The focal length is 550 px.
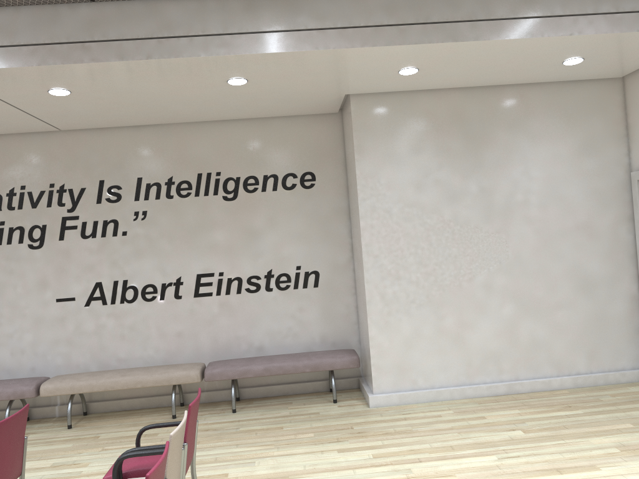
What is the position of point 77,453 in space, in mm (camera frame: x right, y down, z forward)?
(-2387, 2100, 5449)

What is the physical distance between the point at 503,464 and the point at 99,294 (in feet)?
16.4

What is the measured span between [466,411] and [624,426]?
1.45m

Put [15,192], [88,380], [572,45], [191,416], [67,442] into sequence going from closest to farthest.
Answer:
[191,416]
[572,45]
[67,442]
[88,380]
[15,192]

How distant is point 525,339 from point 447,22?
3.61m

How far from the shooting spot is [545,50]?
5.16m

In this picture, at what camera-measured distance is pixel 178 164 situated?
694cm

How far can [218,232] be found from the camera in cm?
696

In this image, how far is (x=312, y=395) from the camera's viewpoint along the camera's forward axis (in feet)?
22.5

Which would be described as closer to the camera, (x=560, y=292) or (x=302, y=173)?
(x=560, y=292)

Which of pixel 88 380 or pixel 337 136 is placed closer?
pixel 88 380

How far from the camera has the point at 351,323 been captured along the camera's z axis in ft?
23.2

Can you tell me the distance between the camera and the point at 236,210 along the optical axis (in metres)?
6.98

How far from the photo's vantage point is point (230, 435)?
5608 millimetres

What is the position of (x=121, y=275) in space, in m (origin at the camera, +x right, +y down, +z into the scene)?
(-2.46, 0.45, 6.88)

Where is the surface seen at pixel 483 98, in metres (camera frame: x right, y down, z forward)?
(1.87, -1.61, 6.31)

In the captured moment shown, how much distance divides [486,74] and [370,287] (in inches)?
102

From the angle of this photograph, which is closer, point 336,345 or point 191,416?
point 191,416

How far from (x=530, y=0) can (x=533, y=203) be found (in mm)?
2354

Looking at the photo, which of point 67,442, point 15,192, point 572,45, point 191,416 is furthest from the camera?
point 15,192

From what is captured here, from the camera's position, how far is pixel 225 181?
6.97m

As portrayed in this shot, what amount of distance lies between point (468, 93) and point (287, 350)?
3.79 metres

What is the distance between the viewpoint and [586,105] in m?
6.39
